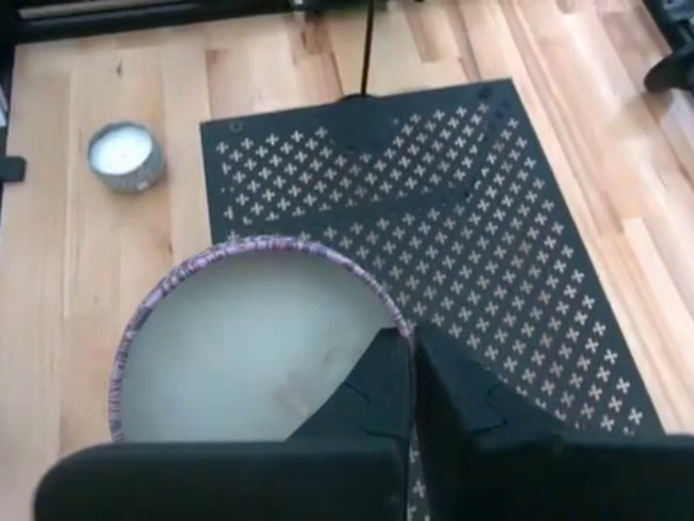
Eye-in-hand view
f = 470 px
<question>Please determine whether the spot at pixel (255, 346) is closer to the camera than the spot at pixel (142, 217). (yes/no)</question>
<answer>Yes</answer>
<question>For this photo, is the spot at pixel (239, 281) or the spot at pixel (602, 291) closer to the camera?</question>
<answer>The spot at pixel (239, 281)</answer>
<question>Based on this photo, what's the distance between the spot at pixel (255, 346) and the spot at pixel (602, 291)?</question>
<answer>0.216 meters</answer>
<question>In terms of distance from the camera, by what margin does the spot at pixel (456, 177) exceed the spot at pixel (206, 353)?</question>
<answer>0.174 meters</answer>
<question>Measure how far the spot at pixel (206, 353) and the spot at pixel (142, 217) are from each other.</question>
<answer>0.358 meters</answer>
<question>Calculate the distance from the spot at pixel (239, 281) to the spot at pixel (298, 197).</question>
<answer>0.177 meters</answer>
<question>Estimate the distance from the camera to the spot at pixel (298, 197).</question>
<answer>0.284 meters</answer>
